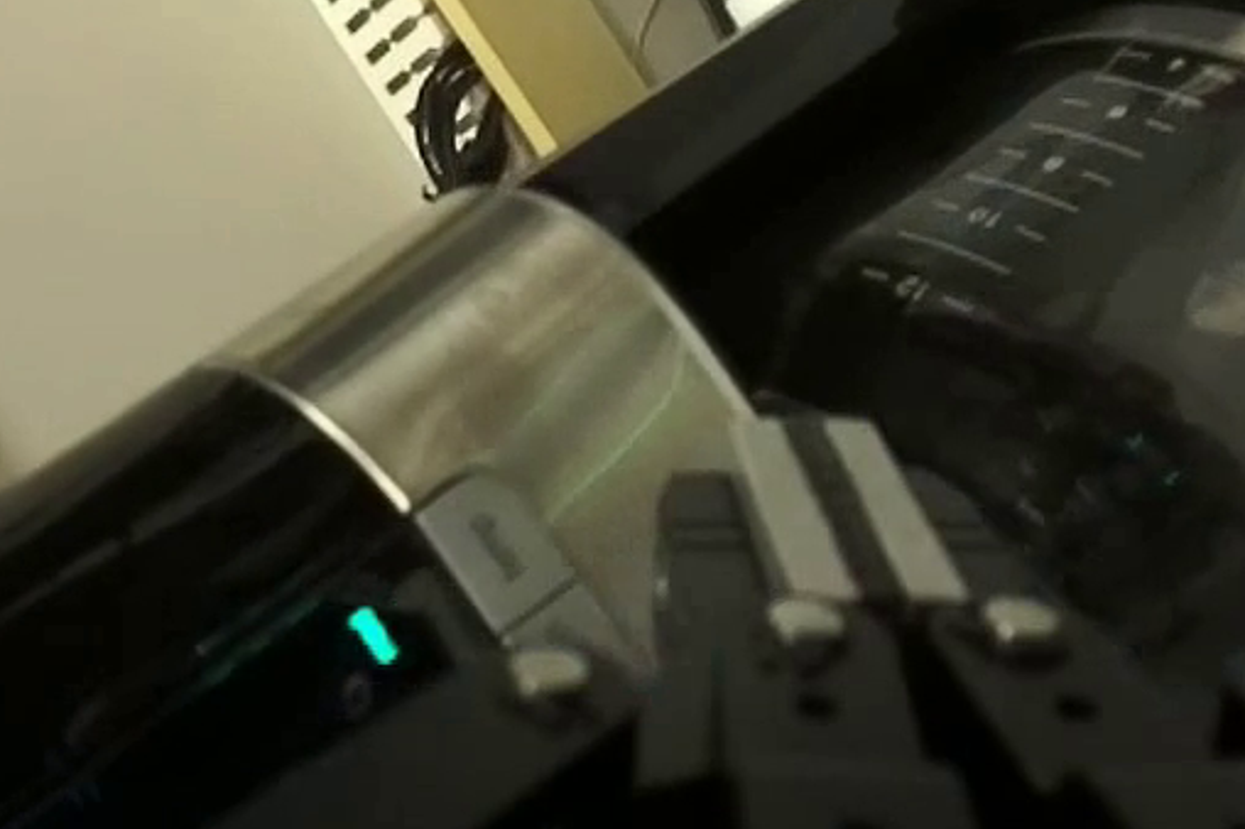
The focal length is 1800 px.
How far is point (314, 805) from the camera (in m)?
0.107
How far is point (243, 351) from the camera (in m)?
0.213
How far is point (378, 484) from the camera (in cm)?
19.4
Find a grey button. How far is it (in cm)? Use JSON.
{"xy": [481, 526], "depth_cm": 19.3}
